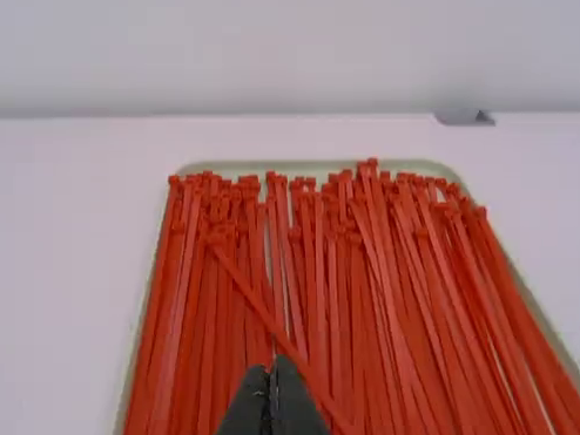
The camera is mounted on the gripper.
[request] Please compute the straight-line distance between pixel [162, 408] and pixel [535, 257]. I need it in inches.
[reply] 11.6in
[request] Does the gap between the lens and pixel [535, 257] exceed 5.8in? Write 1 for yes and 0 for no.
[reply] 1
[request] How far off is pixel [1, 351] from whoever took this picture, in inches?
[reply] 10.8in
[request] Find the distance between pixel [481, 408] and the camera. I need it in inches.
[reply] 10.0in
